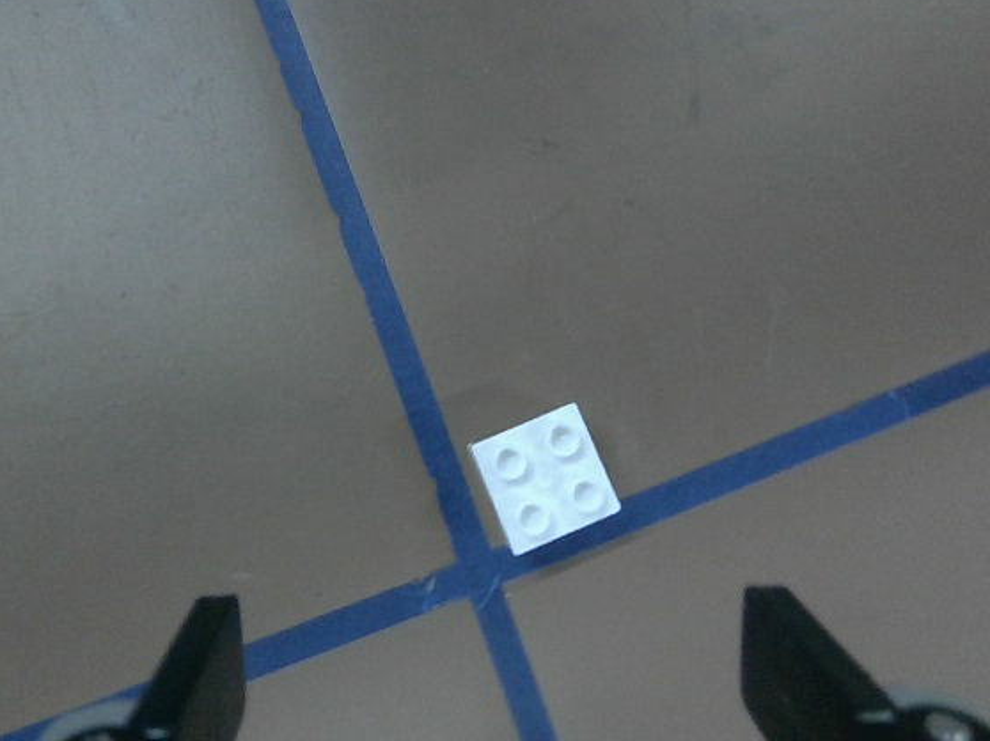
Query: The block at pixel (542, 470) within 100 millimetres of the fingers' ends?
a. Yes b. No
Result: a
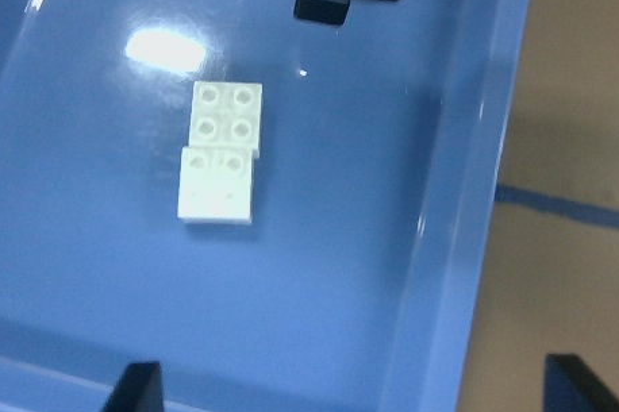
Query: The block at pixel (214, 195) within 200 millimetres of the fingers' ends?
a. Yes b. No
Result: a
